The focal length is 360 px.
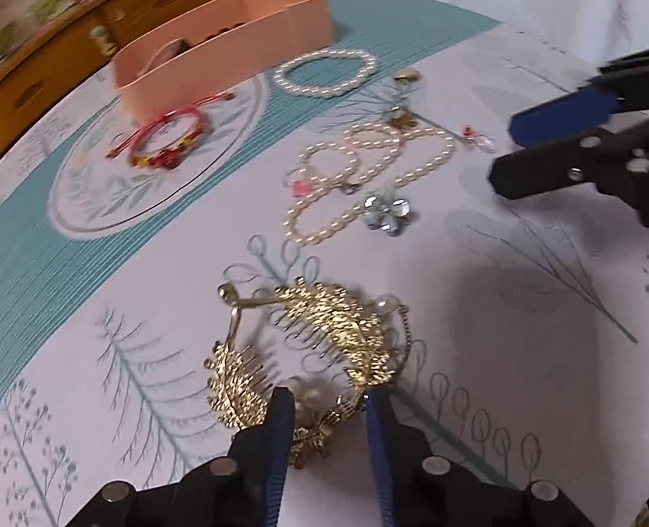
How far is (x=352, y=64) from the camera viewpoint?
0.824 feet

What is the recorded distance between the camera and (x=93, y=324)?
0.168m

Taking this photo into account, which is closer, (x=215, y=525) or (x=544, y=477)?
(x=215, y=525)

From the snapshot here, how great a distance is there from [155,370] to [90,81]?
439 millimetres

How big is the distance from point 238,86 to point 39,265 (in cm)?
20.2

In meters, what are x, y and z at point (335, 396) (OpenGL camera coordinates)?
(0.004, -0.051, -0.133)

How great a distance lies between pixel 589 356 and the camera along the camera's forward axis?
122 mm

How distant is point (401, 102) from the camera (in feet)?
0.711

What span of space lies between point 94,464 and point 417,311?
0.168 metres

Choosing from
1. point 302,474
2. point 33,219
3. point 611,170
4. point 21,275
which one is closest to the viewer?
point 611,170

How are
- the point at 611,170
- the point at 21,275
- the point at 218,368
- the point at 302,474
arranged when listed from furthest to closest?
the point at 21,275 → the point at 218,368 → the point at 302,474 → the point at 611,170

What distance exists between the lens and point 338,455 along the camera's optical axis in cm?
12.1

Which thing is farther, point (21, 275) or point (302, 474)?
point (21, 275)

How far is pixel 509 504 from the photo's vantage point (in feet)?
0.180

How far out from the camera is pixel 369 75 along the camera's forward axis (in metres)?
0.238

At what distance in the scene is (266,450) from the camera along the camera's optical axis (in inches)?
3.19

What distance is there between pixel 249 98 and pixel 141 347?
18.7 centimetres

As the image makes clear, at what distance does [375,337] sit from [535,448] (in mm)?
79

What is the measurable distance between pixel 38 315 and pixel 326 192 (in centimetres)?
19.9

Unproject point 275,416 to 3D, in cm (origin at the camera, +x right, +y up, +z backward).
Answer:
(-1.4, -4.4, -9.8)

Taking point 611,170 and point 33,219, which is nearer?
point 611,170

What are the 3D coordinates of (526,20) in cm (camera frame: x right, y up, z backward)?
(25.6, 32.6, -34.1)

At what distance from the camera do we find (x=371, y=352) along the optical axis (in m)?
0.135
